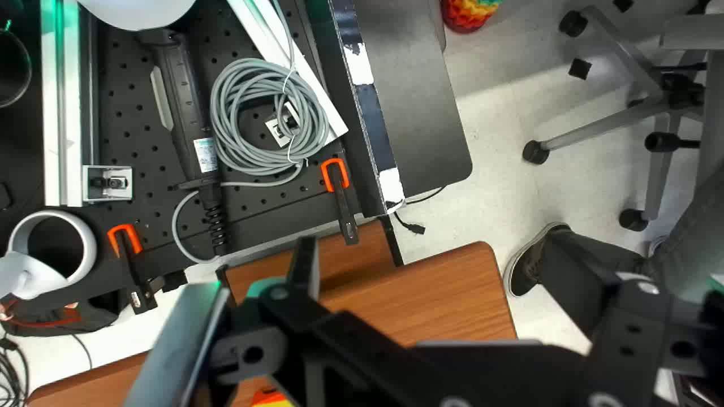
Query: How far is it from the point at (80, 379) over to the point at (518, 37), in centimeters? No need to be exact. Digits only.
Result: 131
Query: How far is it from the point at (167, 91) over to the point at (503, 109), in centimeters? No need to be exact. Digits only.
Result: 104
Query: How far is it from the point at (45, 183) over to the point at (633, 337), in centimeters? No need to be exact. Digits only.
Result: 59
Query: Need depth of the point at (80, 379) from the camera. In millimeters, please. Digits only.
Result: 506
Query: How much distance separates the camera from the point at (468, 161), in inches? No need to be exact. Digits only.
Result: 21
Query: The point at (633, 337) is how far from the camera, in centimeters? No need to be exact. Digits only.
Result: 9
